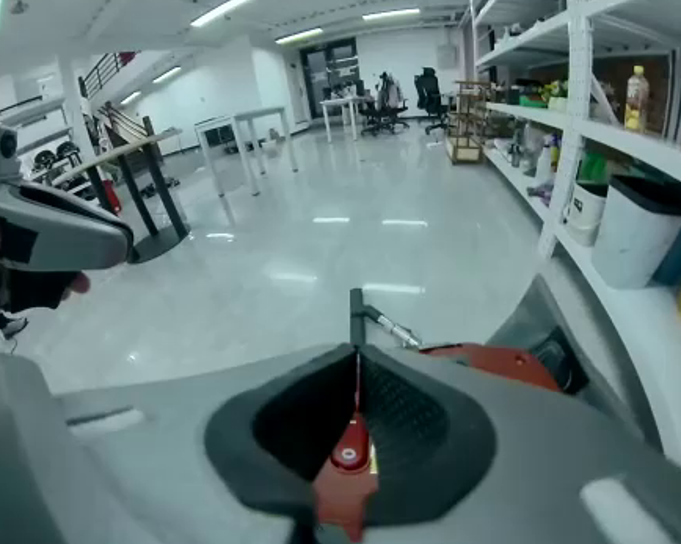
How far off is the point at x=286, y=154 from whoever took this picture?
Around 3.65 meters.
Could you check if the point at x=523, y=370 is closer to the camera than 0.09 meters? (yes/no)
No.
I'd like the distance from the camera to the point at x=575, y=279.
Approximately 0.73 meters.
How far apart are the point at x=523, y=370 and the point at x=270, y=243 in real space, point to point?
Estimated: 1.34 meters.
